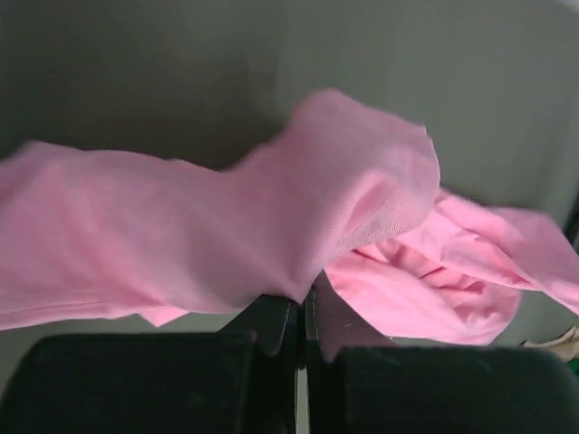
between the spot at (401, 49) and the spot at (571, 114) which is further from camera
A: the spot at (401, 49)
B: the spot at (571, 114)

B

Of the two, the spot at (332, 76) and the spot at (371, 270), which one is farther back?
A: the spot at (332, 76)
B: the spot at (371, 270)

B

Find the distance between the spot at (300, 27) and the camera.
A: 0.418m
B: 0.282m

B

At what distance from the camera does the spot at (133, 359) appear?
A: 0.061m
B: 0.110m
C: 0.033m

C

Next, the distance between the spot at (401, 49) and the spot at (371, 270).
A: 0.201m
B: 0.496m
C: 0.316m

A

